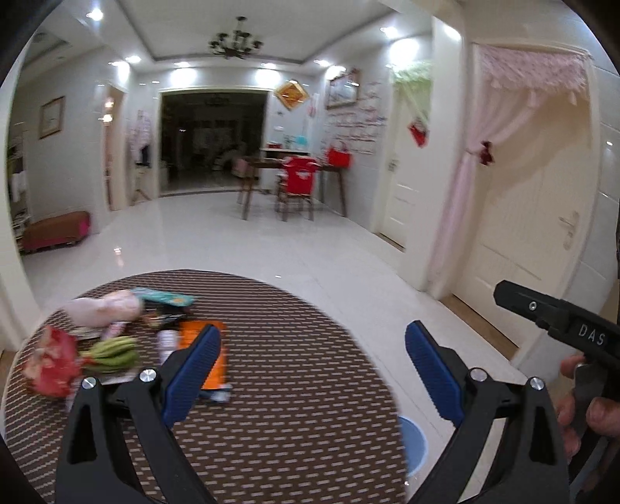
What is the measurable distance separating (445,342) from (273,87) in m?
4.975

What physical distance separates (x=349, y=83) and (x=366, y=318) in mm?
3460

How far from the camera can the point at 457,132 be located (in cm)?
129.0

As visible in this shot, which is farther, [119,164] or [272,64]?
[272,64]

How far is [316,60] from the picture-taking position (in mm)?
3116

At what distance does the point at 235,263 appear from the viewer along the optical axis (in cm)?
199.1

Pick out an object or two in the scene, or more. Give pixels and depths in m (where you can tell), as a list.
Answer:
- teal wrapper (165, 297): 0.300 m
- soft toy (103, 308)
- orange packet (218, 373): 0.224 m

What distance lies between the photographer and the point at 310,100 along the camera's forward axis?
13.726 feet

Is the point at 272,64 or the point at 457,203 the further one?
the point at 272,64

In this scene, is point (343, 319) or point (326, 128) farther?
point (326, 128)

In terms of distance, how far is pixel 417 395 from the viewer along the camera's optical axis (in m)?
0.978

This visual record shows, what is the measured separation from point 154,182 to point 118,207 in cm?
88.7

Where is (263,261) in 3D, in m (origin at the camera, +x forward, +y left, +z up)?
(2.095, 0.438, -0.015)

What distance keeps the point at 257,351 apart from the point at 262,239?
234.2 cm

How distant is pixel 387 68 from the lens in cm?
221.7

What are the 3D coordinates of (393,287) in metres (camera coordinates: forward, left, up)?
(1.924, -0.674, -0.228)

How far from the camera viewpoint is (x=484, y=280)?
1.572m

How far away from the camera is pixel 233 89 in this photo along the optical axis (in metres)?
3.586
